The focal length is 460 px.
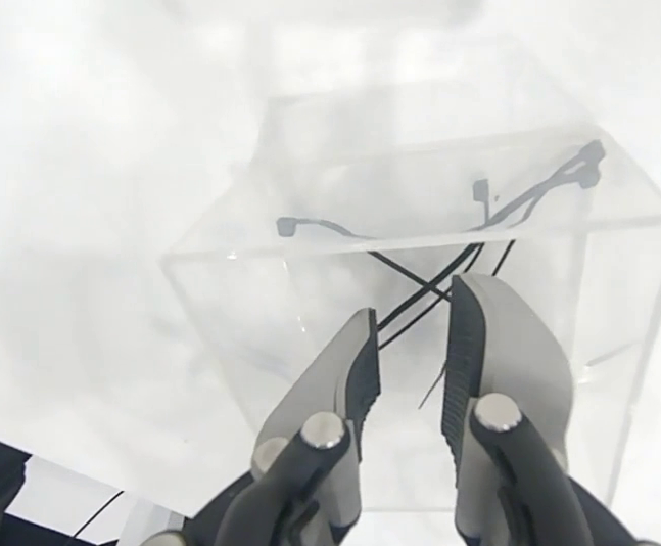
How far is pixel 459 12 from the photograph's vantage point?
95mm

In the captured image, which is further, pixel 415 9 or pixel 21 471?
pixel 21 471

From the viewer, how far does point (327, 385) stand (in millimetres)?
98

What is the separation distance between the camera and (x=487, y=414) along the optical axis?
0.255 feet

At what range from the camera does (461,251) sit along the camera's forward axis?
123 millimetres

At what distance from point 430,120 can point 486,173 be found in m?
0.019

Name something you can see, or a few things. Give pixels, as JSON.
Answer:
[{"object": "clear box", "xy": [632, 335]}, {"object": "dark zip ties", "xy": [434, 286]}]

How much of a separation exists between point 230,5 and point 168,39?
0.017 metres

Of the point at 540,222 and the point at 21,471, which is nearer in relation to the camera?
the point at 540,222

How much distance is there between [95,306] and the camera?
0.164 metres

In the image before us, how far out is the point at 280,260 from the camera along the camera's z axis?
0.138 metres

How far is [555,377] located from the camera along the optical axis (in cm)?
8.6

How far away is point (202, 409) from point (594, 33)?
0.576ft

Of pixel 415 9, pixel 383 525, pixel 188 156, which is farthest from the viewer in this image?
pixel 383 525

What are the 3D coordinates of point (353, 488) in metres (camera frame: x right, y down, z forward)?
(0.005, 0.041, 0.083)

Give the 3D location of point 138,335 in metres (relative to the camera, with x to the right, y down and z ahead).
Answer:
(-0.064, 0.023, 0.169)

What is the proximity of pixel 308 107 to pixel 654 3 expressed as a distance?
76 millimetres

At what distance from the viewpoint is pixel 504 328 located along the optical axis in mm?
95
